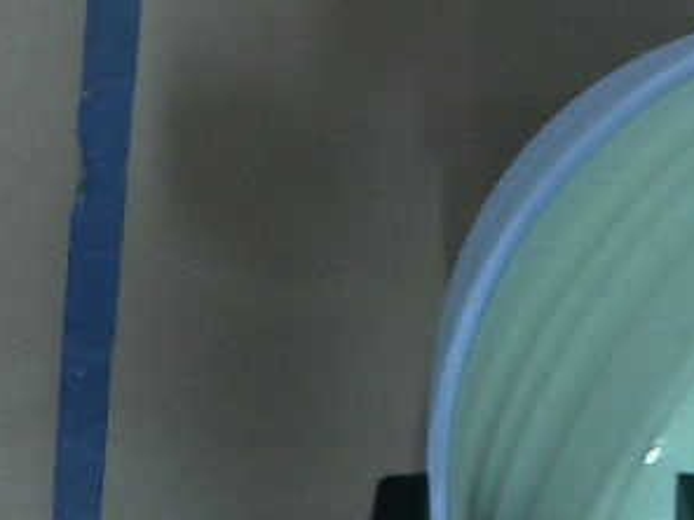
Operator: How far apart are the point at (315, 371) and the point at (141, 404) in real space, point to point?
Robot: 3.7 cm
Operator: Is the point at (66, 434) at less than 10 cm from the camera? Reply YES or NO.
Robot: NO
Operator: Taking 7.7 cm as the threshold, is the point at (505, 209) beyond it from the camera? Reply YES or NO.
Robot: YES
Operator: distance the point at (505, 209) and the point at (484, 464)
Robot: 3.9 cm
